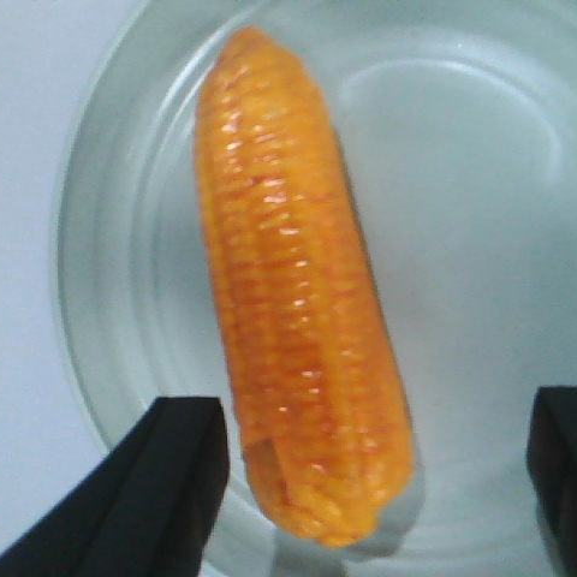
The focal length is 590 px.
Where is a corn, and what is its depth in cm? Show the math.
Position in the image: (321, 414)
Opposite edges: (250, 27), (345, 545)
Span in the image = √((345 − 250)² + (545 − 27)²) = 527 px
Real span ≈ 13.9 cm
Depth = focal length × real span / span in the image = 590 × 13.9 / 527 = 15.6 cm
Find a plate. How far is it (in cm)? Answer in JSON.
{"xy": [548, 153], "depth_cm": 16.4}
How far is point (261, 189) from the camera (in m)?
0.15
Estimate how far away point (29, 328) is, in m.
0.22
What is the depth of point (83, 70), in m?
0.21
